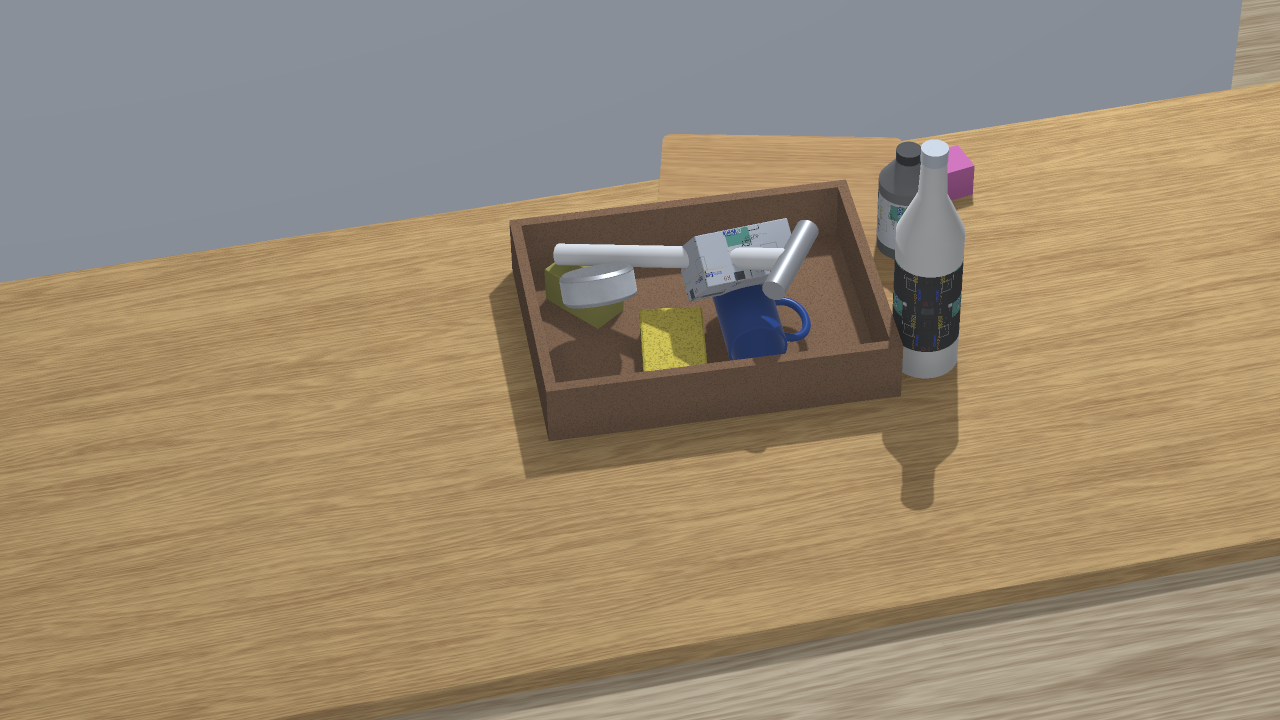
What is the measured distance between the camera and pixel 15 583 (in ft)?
11.19

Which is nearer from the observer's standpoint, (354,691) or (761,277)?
(354,691)

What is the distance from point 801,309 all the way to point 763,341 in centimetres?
5.7

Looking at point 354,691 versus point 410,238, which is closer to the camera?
point 354,691

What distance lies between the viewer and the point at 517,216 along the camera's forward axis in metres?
3.85

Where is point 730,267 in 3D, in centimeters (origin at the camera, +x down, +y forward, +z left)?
(-10.3, 357.9, -10.1)

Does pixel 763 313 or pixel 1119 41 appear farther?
pixel 1119 41

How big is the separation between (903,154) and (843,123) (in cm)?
68.8

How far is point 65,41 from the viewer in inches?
157.82

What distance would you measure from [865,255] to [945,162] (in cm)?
24.8

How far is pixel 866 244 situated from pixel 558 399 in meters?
0.42

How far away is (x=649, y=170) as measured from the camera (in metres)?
4.36

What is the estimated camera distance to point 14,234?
4188mm

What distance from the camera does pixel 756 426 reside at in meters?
3.57

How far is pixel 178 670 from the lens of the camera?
3312 millimetres

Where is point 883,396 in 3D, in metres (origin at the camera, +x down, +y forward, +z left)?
(0.041, 3.593, -0.273)

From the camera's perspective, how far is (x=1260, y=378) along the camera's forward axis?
11.844 ft

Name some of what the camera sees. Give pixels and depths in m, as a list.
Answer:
- hammer (678, 257): 3.612 m
- box (717, 263): 3.576 m
